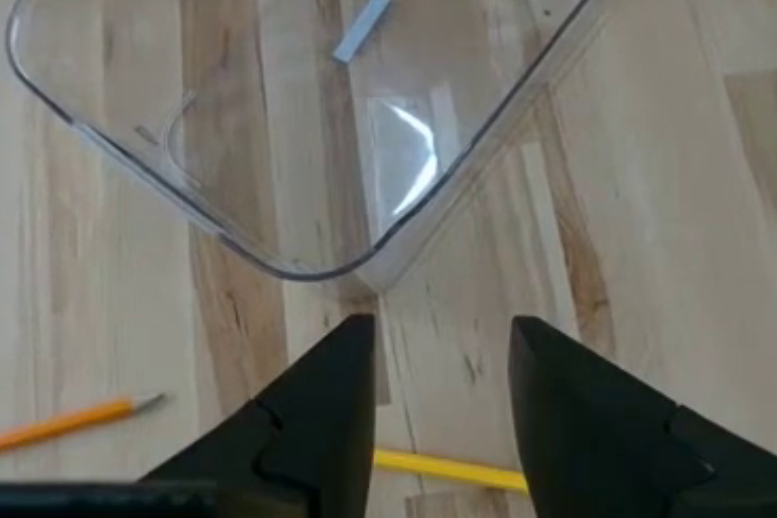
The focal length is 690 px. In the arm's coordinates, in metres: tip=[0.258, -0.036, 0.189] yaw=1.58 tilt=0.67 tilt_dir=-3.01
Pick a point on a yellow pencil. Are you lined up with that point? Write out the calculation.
Yellow pencil: pixel (438, 468)
Where the gripper would land if lowered vertically: (461, 417)
Gap right in the picture ≈ -0.011 m
Gap up in the picture ≈ -0.021 m
Picture right, in the arm's axes = (cos(yaw), sin(yaw)) = (cos(1.58), sin(1.58)) = (-0.009, 1.000)
Picture up, in the arm's axes = (-sin(yaw), cos(yaw)) = (-1.000, -0.009)
Move = gap right × picture right + gap up × picture up = -0.011 × (-0.009, 1.000) + (-0.021) × (-1.000, -0.009) = (0.021, -0.011) m
Target = tip + move = (0.258, -0.036) + (0.021, -0.011) = (0.279, -0.047) m
Length of the move = √(0.021² + (-0.011)²) = 0.024 m
Lined up (within 0.02 m)? 0.024 ≥ 0.02, so no
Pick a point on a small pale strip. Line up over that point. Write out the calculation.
Small pale strip: pixel (359, 24)
Where the gripper would land if lowered vertically: (461, 417)
Gap right in the picture ≈ -0.046 m
Gap up in the picture ≈ 0.201 m
Picture right, in the arm's axes = (cos(yaw), sin(yaw)) = (cos(1.58), sin(1.58)) = (-0.009, 1.000)
Picture up, in the arm's axes = (-sin(yaw), cos(yaw)) = (-1.000, -0.009)
Move = gap right × picture right + gap up × picture up = -0.046 × (-0.009, 1.000) + 0.201 × (-1.000, -0.009) = (-0.201, -0.048) m
Target = tip + move = (0.258, -0.036) + (-0.201, -0.048) = (0.057, -0.084) m
Length of the move = √((-0.201)² + (-0.048)²) = 0.207 m
Lined up already (within 0.02 m)? 0.207 ≥ 0.02, so no
